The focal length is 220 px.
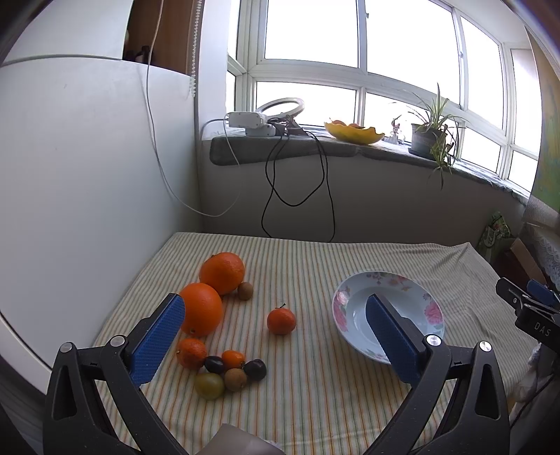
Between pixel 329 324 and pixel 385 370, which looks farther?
pixel 329 324

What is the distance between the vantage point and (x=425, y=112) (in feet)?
3.353

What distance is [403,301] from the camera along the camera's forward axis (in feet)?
0.918

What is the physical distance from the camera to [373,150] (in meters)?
0.531

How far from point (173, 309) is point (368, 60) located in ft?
5.031

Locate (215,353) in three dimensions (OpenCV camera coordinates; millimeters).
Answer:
(-73, 148, 223)

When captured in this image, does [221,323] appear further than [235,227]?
No

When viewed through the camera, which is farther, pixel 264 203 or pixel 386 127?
pixel 386 127

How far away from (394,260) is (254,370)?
0.346 meters

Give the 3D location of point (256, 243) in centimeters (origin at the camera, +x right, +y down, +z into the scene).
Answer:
(-4.0, 2.4, 43.4)

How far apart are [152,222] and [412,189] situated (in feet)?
2.350

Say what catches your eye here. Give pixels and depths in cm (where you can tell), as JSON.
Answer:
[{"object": "lone mandarin", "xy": [281, 320], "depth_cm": 24.6}, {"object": "yellow bowl", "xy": [353, 132], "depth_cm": 53.6}, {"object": "floral white plate", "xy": [432, 312], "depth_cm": 23.7}, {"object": "white panel", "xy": [87, 182]}]

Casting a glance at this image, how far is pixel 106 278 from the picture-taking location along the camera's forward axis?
0.253 meters

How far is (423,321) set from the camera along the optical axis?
0.235 metres

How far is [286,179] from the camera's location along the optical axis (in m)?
0.582

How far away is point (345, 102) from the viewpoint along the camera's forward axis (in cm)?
110.1

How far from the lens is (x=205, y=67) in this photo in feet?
1.604

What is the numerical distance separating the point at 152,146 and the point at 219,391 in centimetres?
42.8
